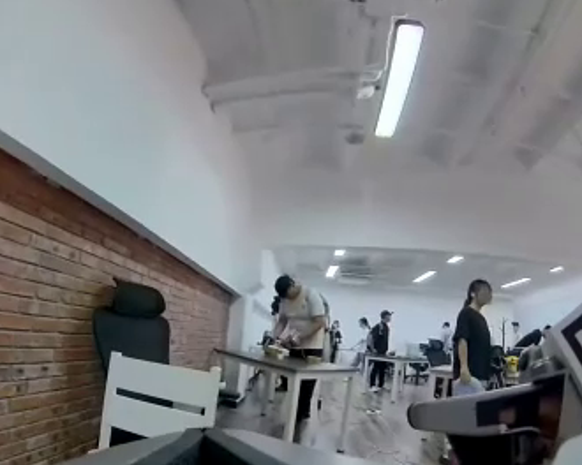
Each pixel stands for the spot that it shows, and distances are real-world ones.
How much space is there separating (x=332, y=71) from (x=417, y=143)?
201.8cm

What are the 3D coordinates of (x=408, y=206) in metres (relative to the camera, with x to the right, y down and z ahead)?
(1.461, -0.342, 3.474)

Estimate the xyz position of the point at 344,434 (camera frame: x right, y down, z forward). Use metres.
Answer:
(0.563, 1.614, 1.890)

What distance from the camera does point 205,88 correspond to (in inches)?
76.23

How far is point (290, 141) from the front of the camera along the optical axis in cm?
320.7

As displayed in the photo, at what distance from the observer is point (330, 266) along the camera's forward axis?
6127 millimetres

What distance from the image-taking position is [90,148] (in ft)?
2.576

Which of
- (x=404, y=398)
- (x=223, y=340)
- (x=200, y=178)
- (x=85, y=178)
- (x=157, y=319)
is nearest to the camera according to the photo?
(x=85, y=178)

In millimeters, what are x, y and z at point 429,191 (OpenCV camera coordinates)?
(1776, -561, 3537)

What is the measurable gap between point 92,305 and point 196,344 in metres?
1.309

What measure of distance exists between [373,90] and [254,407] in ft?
11.100

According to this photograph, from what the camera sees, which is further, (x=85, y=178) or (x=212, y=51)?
(x=212, y=51)

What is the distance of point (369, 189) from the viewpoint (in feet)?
11.717

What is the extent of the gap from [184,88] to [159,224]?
984mm

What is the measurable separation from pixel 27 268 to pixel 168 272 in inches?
40.13

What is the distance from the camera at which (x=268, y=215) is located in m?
3.520

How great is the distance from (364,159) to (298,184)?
36.61 inches

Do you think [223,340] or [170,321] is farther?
[223,340]

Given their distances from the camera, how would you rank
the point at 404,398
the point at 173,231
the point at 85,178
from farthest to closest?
the point at 404,398, the point at 173,231, the point at 85,178

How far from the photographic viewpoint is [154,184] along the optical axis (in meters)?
1.228

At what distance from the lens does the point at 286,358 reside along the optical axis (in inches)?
87.78

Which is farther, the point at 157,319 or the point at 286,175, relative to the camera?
the point at 286,175

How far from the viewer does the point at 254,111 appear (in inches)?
103.31
